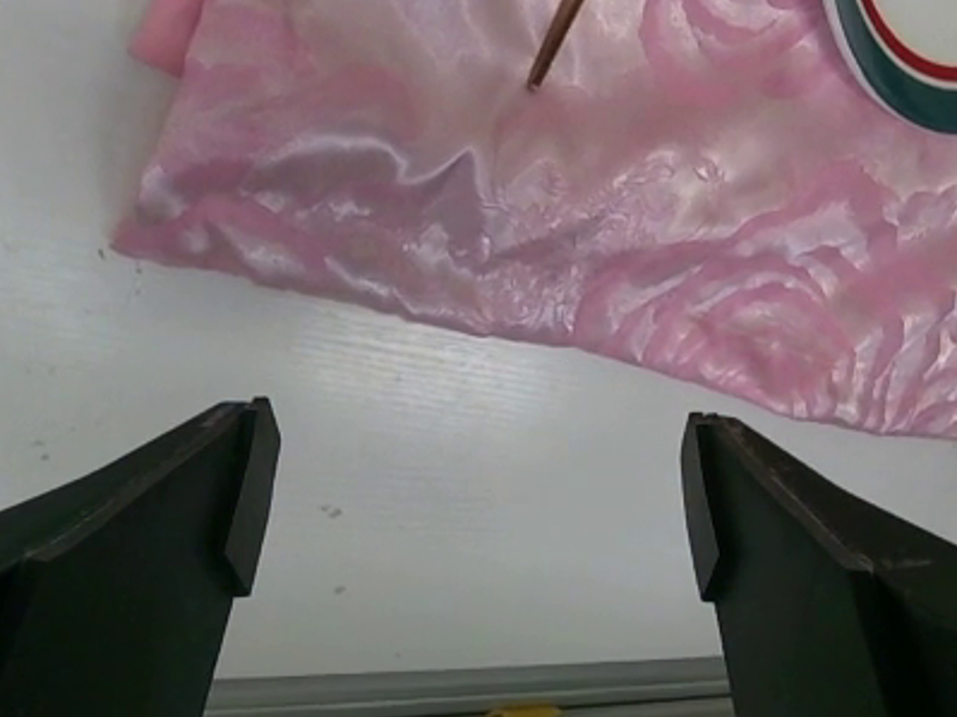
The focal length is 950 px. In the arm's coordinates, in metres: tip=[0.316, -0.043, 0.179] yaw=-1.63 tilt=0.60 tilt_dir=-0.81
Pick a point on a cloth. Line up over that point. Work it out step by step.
Cloth: at (699, 209)
Where the gripper would land: (271, 170)
Gap right in the image ≈ 0.153 m
Gap up in the image ≈ -0.034 m
Image right, in the arm's axes = (cos(yaw), sin(yaw)) = (cos(-1.63), sin(-1.63)) = (-0.059, -0.998)
Image up, in the arm's axes = (-sin(yaw), cos(yaw)) = (0.998, -0.059)
Move = gap right · image right + gap up · image up = 0.153 · (-0.059, -0.998) + (-0.034) · (0.998, -0.059) = (-0.043, -0.151) m
Target = tip + move = (0.316, -0.043) + (-0.043, -0.151) = (0.273, -0.194) m
Length of the move = √((-0.043)² + (-0.151)²) = 0.157 m
Lined up before moving (within 0.02 m)? 0.157 ≥ 0.02, so no
